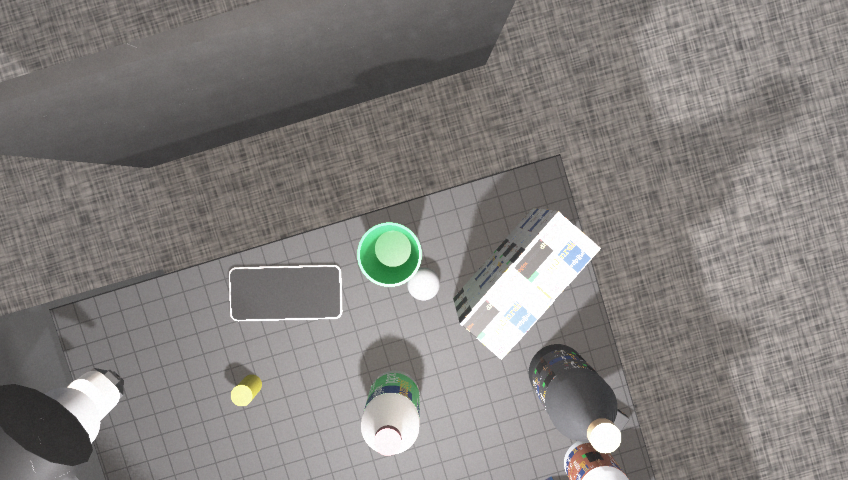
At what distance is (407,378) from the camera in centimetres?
109.0

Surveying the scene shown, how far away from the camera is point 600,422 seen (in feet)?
2.684

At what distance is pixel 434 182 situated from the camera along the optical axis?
1735 mm

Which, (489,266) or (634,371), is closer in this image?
(489,266)

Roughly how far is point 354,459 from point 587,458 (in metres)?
0.308

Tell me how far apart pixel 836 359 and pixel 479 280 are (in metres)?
1.106

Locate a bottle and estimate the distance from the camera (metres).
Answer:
[391, 413], 0.946 metres

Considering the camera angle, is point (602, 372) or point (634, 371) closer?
point (602, 372)

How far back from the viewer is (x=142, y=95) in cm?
103.1

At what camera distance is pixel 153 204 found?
5.703ft

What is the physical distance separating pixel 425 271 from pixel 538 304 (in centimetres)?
21.9

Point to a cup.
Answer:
[389,254]

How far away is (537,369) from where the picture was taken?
1.055 meters

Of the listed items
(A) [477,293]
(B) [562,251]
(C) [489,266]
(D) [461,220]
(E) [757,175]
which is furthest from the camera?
(E) [757,175]

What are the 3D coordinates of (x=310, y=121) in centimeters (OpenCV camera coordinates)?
(-23.5, -24.5, 172.8)

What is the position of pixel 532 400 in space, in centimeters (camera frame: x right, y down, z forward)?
(14.5, 21.5, 111.7)

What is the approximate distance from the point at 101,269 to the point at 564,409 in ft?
3.893

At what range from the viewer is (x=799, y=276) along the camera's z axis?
1745 mm

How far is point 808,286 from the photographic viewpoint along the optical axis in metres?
1.746
